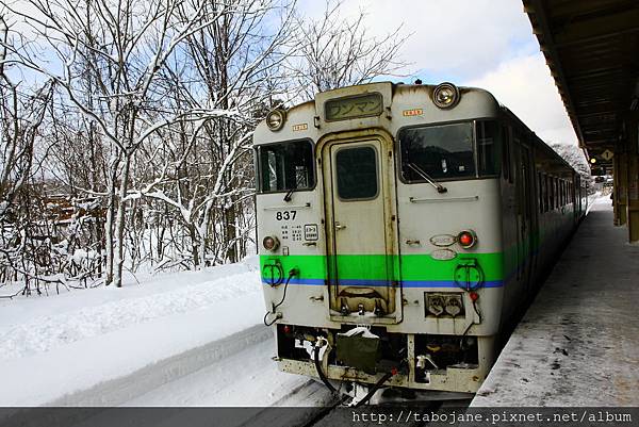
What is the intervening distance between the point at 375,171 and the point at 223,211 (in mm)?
11191

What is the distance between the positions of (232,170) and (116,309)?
710 centimetres

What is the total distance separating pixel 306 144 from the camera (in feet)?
16.8

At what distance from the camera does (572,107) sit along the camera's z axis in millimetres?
11398

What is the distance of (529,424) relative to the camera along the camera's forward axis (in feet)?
10.1

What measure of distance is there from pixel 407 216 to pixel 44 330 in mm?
5133

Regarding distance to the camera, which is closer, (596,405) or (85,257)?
(596,405)

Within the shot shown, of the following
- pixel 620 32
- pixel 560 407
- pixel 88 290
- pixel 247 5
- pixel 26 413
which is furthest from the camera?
pixel 247 5

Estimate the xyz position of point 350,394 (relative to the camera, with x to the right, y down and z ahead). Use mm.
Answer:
(314, 1811, 4941)

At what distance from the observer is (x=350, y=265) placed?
4910mm

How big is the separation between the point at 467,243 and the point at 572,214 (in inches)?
492

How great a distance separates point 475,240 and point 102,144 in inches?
479

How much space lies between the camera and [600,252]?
1166 centimetres

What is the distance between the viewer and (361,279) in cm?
487

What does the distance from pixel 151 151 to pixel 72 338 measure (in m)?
10.5

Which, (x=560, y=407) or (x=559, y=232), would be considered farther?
(x=559, y=232)

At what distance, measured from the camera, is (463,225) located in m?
4.41

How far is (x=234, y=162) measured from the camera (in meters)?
14.6

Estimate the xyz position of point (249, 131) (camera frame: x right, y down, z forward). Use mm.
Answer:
(-1847, -2171, 13078)

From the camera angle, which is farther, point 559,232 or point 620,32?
point 559,232

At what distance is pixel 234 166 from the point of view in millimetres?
16172

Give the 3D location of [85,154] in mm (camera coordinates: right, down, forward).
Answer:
(-6397, -1603, 13516)

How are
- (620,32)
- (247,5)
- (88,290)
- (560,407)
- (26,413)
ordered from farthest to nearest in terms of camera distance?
(247,5) → (88,290) → (620,32) → (26,413) → (560,407)
